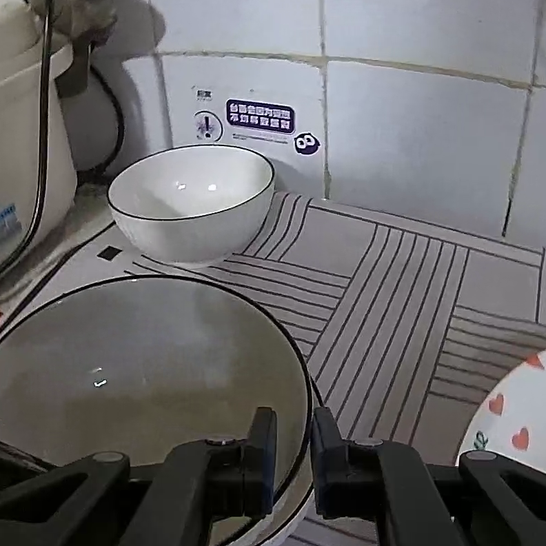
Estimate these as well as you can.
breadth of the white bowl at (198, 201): 4 inches.
